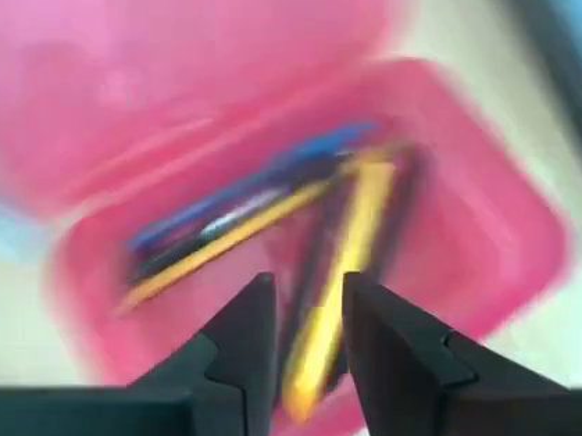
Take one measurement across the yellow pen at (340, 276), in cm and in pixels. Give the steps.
Physical size ≈ 13.7 cm
Endpoints: (291, 416), (382, 161)
Apparent size = √((382 - 291)² + (416 - 161)²) = 271 px
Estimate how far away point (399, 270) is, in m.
0.237
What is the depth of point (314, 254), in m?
0.223
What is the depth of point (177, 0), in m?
0.255
